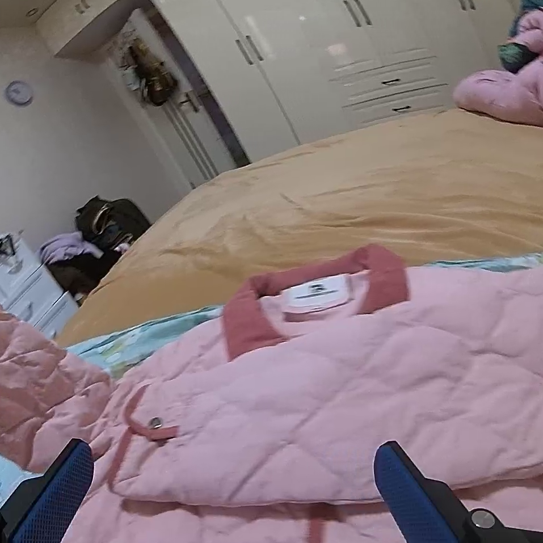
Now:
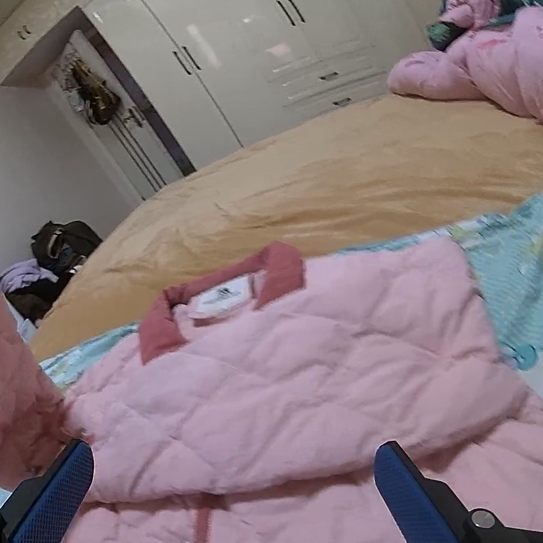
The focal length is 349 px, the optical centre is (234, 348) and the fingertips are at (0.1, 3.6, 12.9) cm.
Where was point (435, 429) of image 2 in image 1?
out of view
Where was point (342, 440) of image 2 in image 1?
[474, 456]
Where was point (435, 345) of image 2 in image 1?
out of view
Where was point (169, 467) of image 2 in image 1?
[284, 473]
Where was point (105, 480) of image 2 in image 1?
[199, 482]
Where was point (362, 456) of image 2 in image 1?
[492, 473]
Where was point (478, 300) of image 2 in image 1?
out of view
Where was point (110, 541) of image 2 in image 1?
out of view
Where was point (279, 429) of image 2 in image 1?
[410, 441]
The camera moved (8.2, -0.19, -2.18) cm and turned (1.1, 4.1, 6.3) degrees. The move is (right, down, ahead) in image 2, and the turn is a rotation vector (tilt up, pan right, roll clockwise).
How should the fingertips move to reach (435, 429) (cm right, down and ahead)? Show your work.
Same point in image 1: out of view, so can't triangulate
Depth: about 18.9 cm
Right of the camera: about 12.6 cm
Down from the camera: about 5.1 cm
Offset = (right, down, depth) - fingertips = (12.6, 5.1, 18.9) - (0.1, 3.6, 12.9) = (12.5, 1.5, 6.0) cm
Between the fingers? no
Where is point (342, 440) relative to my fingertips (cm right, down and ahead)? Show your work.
Same point in image 1: (474, 456)
Lens distortion: too large to triangulate
Depth: about 20.5 cm
Right of the camera: about 6.7 cm
Down from the camera: about 5.7 cm
Offset = (right, down, depth) - fingertips = (6.7, 5.7, 20.5) - (0.1, 3.6, 12.9) = (6.6, 2.1, 7.6) cm
Between the fingers? no
